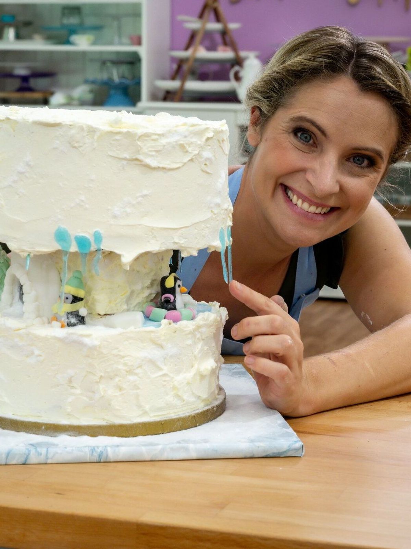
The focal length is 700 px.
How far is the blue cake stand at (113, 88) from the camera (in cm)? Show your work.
Opposite edges: (85, 82), (139, 82)
True size ≈ 33.6 cm
Size in the image = 139 - 85 = 54 px
Distance = focal length · true size / size in the image = 700 · 33.6 / 54 = 435.6 cm
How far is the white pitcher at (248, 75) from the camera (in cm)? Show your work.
Opposite edges: (259, 60), (237, 97)
True size ≈ 25.3 cm
Size in the image = √((259 - 237)² + (97 - 60)²) = 43 px
Distance = focal length · true size / size in the image = 700 · 25.3 / 43 = 411.9 cm
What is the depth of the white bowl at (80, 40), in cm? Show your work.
Opposite edges: (68, 39), (95, 39)
True size ≈ 15.9 cm
Size in the image = 95 - 68 = 27 px
Distance = focal length · true size / size in the image = 700 · 15.9 / 27 = 412.2 cm
